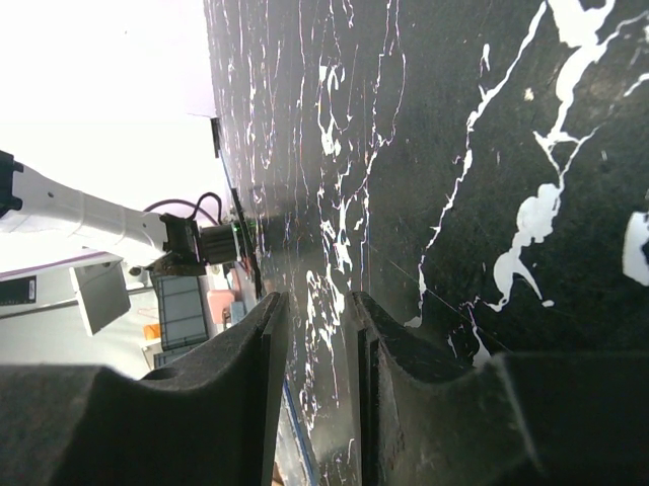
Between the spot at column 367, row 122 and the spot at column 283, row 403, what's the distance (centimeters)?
50.4
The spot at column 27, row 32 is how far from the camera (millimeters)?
609
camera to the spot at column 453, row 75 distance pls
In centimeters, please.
9.3
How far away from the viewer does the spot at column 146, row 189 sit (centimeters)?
88.8
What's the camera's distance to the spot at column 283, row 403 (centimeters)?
56.3
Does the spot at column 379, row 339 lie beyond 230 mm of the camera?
no
